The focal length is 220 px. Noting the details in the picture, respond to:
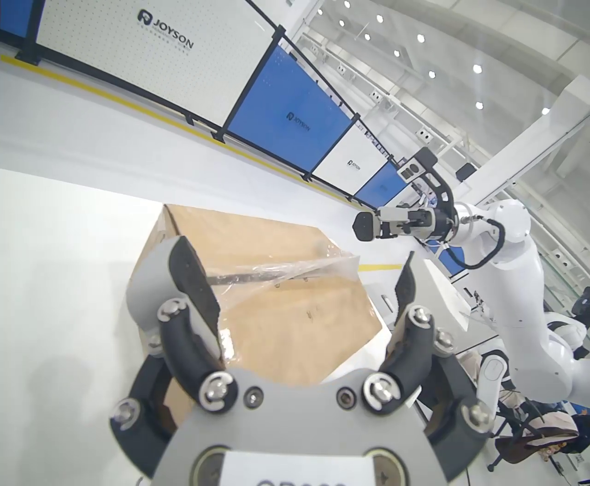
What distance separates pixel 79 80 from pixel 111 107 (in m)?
0.312

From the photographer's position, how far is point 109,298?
0.290 m

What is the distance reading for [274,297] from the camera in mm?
252

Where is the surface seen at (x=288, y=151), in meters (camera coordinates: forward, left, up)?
(2.886, 0.166, 1.210)

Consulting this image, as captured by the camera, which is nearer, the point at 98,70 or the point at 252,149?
the point at 98,70

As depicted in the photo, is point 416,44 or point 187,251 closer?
point 187,251

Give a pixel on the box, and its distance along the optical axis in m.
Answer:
(298, 317), 0.263 m

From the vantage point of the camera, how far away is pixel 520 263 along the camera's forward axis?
0.340 metres

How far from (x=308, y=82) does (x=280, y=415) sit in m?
2.835

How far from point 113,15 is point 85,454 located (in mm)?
2362

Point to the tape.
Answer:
(313, 266)

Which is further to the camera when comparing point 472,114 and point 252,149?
point 472,114

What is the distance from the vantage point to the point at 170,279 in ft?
0.274

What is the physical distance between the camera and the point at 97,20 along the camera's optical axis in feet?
4.260

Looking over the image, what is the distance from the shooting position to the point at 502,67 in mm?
3862

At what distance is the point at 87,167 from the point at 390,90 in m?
7.095

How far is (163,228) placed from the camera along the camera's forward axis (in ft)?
0.791

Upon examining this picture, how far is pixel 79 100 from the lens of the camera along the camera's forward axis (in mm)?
1365

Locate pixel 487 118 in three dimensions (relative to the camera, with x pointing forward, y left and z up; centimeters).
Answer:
(498.0, -448.6, 301.9)
